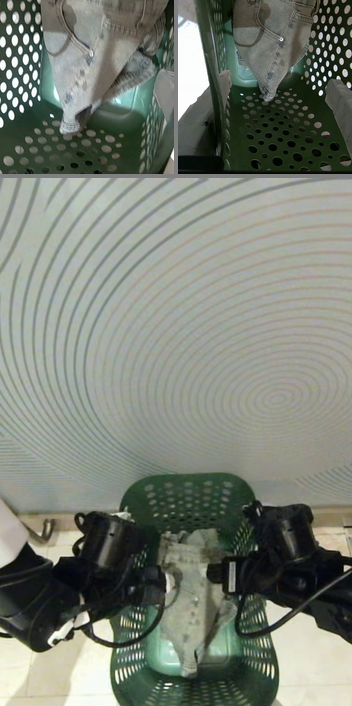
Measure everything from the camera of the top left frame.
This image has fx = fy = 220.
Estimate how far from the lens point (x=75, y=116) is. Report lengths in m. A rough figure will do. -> 0.37 metres
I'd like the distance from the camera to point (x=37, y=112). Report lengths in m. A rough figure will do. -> 0.42 metres
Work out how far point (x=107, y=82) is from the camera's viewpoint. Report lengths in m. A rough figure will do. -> 0.33 metres
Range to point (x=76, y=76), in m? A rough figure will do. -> 0.34 metres
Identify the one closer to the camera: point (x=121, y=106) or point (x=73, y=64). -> Point (x=73, y=64)
